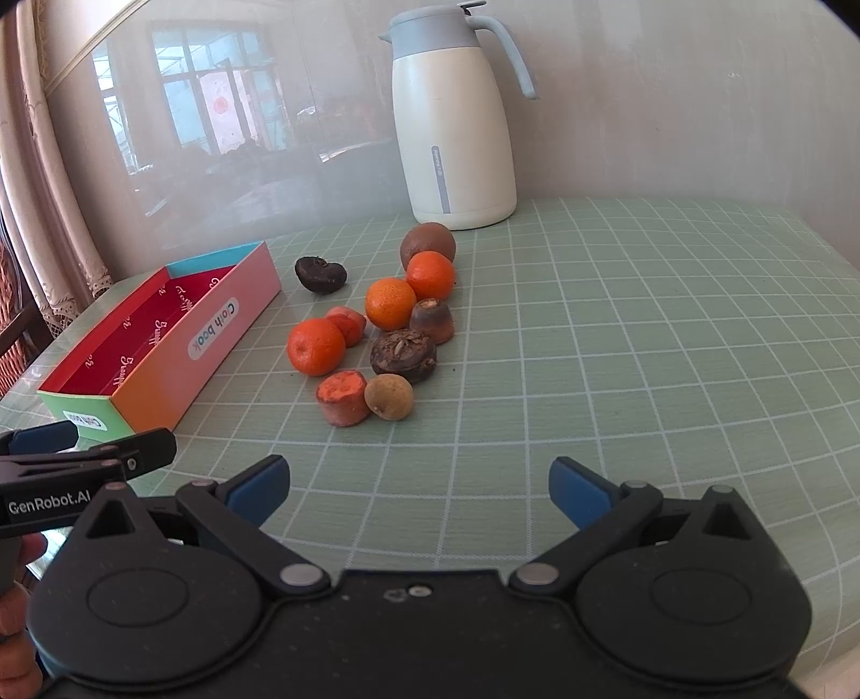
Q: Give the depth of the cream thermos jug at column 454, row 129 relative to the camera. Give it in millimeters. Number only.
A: 357
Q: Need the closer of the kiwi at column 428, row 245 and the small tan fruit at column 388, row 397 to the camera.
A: small tan fruit
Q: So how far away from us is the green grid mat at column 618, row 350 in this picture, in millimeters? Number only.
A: 231
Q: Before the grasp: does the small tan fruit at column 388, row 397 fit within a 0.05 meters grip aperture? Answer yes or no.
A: Yes
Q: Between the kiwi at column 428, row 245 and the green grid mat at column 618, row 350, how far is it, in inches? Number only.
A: 6.8
